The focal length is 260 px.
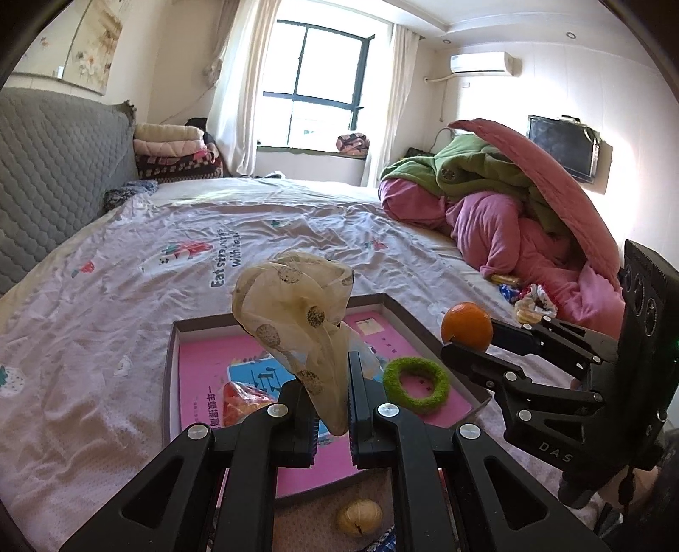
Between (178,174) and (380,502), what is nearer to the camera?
(380,502)

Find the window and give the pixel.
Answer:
(325, 85)

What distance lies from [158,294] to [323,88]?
3618 mm

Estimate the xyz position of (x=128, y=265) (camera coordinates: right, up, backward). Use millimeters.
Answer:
(-405, 51, -395)

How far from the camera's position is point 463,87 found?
7.124ft

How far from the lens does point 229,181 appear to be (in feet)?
4.50

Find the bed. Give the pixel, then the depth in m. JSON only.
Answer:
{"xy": [170, 254], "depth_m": 0.461}

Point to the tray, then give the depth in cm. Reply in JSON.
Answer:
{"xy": [170, 374], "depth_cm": 22.1}

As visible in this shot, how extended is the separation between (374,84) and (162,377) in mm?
3727

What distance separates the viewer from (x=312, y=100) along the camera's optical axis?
279.0cm

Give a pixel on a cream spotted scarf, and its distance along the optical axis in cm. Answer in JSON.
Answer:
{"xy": [297, 306], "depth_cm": 9.2}

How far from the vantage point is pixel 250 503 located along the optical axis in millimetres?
41

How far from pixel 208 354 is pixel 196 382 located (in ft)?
0.15

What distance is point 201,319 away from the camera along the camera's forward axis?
0.968ft

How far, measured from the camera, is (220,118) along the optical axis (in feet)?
6.13

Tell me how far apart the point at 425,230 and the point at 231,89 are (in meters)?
2.29

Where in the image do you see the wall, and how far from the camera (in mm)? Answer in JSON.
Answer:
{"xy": [503, 99], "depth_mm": 1722}

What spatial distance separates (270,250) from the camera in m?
0.55

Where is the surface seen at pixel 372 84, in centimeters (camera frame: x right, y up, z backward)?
(48.7, 273.6, -264.4)

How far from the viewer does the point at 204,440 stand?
6.0cm

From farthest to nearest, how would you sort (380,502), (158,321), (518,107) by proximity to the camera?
1. (518,107)
2. (158,321)
3. (380,502)

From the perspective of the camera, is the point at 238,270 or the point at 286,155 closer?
the point at 238,270
